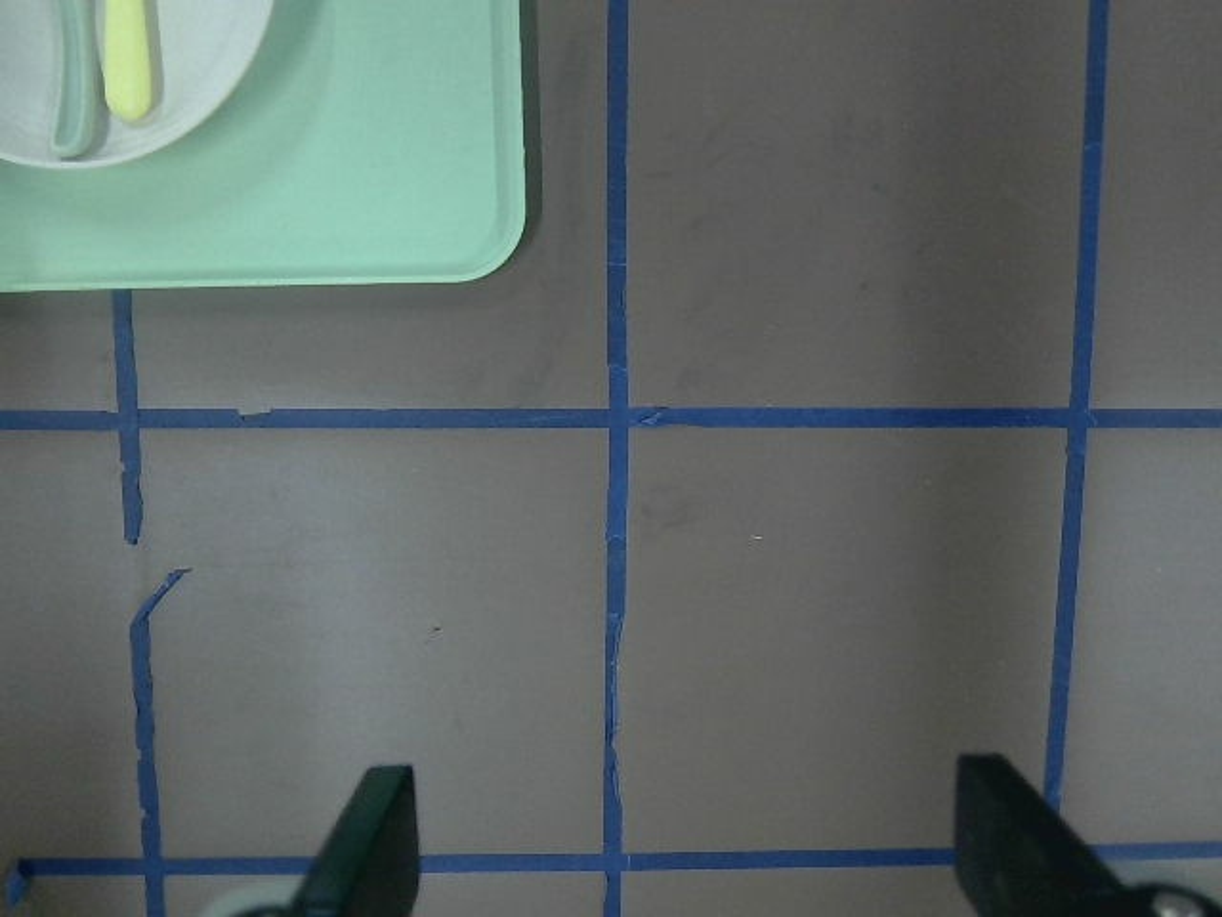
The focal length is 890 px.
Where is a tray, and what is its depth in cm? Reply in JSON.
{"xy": [363, 157], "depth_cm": 42.7}
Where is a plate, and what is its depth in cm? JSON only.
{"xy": [205, 39], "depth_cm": 41.6}
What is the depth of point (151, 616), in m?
0.45
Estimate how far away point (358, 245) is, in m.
0.43
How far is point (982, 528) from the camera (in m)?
0.46
